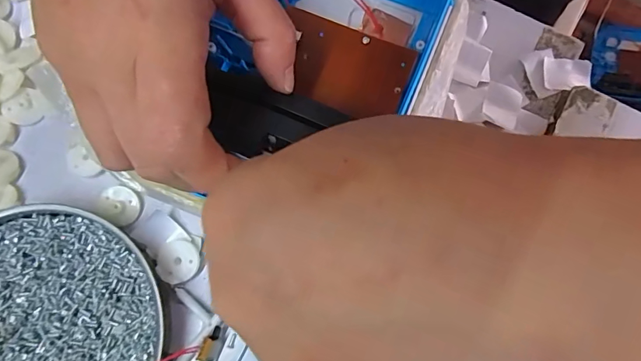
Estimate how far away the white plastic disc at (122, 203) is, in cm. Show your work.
Edges: (97, 205), (142, 205)
Actual span ≈ 2.6 cm
Span in pixels = 142 − 97 = 45 px
Focal length ≈ 430 px
Distance = focal length × actual span ÷ span in pixels = 430 × 2.6 ÷ 45 = 24.8 cm
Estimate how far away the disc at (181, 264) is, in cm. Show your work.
Edges: (177, 238), (177, 285)
Actual span ≈ 2.6 cm
Span in pixels = 285 − 238 = 47 px
Distance = focal length × actual span ÷ span in pixels = 430 × 2.6 ÷ 47 = 23.8 cm
